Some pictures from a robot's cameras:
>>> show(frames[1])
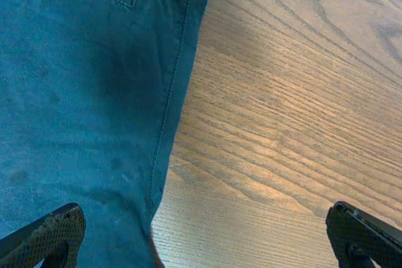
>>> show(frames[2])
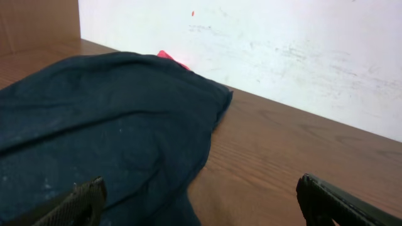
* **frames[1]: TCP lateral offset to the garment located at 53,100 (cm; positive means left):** 11.0
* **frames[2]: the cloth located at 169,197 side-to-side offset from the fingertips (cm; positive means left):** 3.7
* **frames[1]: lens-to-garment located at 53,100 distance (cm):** 18.5
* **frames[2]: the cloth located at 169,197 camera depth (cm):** 23.4
